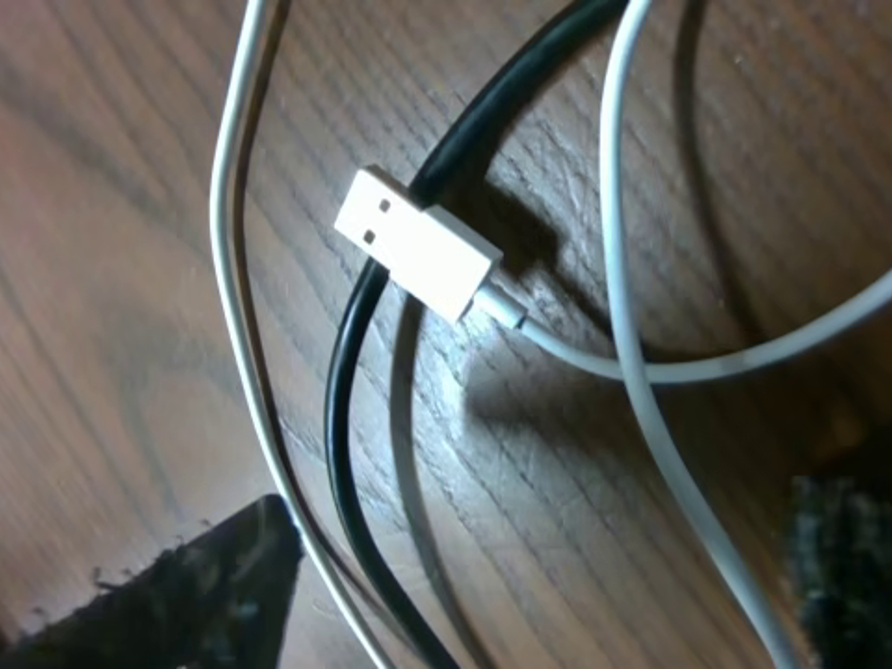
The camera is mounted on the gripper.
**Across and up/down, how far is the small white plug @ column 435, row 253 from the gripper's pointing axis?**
left: 1.4 cm / up: 4.3 cm

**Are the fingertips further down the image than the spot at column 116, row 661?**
no

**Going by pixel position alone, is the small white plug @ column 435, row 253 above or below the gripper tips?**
above

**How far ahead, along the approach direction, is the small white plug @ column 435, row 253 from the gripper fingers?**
1.8 cm

